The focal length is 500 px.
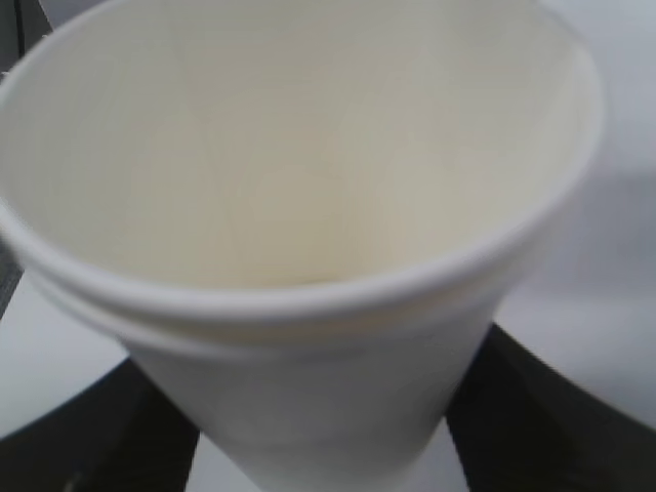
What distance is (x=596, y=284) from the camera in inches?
9.01

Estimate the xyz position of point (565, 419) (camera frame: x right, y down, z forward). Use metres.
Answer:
(0.033, 0.027, 0.072)

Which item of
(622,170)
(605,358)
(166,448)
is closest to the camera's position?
(166,448)

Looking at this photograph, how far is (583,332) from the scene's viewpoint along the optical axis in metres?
0.210

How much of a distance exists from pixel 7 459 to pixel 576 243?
0.810 feet

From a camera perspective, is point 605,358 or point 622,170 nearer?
point 605,358

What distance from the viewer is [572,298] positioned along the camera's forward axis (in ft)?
0.737

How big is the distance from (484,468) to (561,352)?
0.412ft

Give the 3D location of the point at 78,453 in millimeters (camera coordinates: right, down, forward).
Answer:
(-33, 30, 67)

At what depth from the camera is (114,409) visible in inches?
3.02

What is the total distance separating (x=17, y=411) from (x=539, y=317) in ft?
0.759

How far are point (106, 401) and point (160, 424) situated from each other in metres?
0.012

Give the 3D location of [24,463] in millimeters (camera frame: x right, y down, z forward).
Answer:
(-39, 30, 64)

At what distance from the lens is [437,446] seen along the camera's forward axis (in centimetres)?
18.0

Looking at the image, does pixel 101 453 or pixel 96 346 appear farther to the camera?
pixel 96 346

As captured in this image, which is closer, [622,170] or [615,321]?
[615,321]

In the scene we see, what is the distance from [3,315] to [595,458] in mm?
291

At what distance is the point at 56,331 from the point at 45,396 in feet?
0.126

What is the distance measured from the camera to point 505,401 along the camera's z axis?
8.6 cm

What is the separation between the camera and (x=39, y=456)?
0.065m

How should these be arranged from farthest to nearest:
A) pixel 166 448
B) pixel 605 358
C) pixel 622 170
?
pixel 622 170 → pixel 605 358 → pixel 166 448

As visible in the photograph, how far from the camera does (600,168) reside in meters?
0.287

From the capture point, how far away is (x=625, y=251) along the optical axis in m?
0.241
